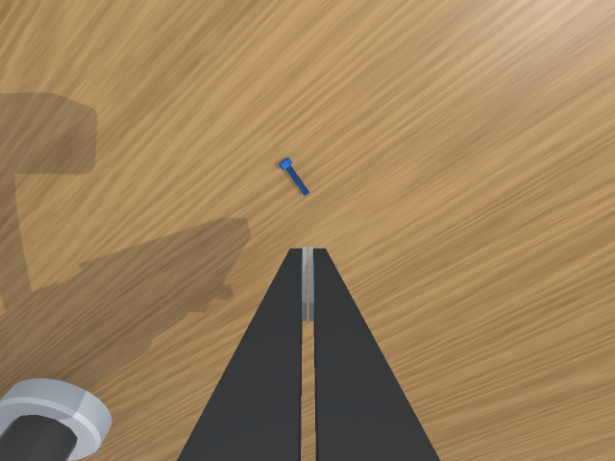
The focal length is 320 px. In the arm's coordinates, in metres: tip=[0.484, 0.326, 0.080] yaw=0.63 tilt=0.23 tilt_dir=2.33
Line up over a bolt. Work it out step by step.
Bolt: pixel (293, 175)
Spot straight below the gripper: (310, 201)
Offset right in the picture ≈ -0.009 m
Offset up in the picture ≈ 0.016 m
Picture right, in the arm's axes = (cos(yaw), sin(yaw)) = (cos(0.63), sin(0.63)) = (0.808, 0.589)
Picture up, in the arm's axes = (-sin(yaw), cos(yaw)) = (-0.589, 0.808)
Move = offset right * picture right + offset up * picture up = -0.009 * (0.808, 0.589) + 0.016 * (-0.589, 0.808) = (-0.017, 0.008) m
Goal = tip + move = (0.484, 0.326) + (-0.017, 0.008) = (0.467, 0.334) m
Distance to move = sqrt((-0.017)^2 + 0.008^2) = 0.019 m
Lined up already (within 0.02 m)? 0.019 < 0.02, so yes
